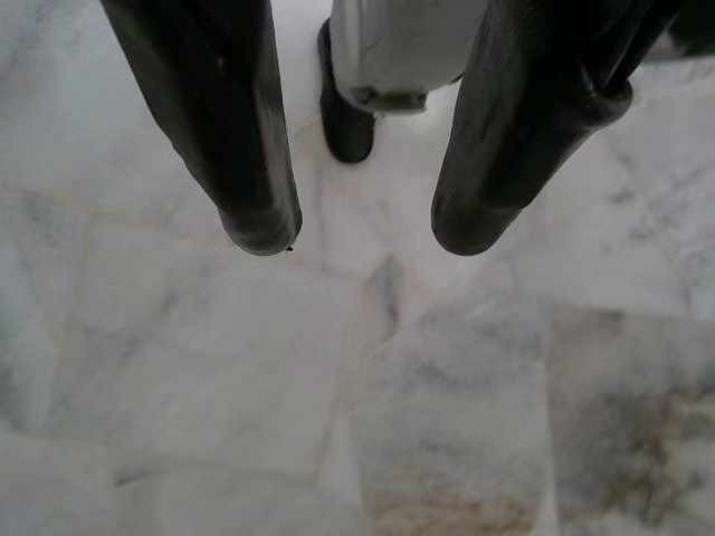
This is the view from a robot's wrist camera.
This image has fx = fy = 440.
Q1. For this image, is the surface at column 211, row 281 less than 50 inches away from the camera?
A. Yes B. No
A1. A

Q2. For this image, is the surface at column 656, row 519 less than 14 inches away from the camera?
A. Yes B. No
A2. B

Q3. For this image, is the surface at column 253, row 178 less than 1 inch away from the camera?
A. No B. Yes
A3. A

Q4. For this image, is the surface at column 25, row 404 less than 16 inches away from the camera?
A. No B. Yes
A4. A

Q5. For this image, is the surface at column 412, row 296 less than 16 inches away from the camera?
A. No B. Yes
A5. A

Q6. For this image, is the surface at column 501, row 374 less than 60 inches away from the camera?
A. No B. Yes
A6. B

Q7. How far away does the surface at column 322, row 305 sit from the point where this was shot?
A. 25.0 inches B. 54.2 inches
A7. A

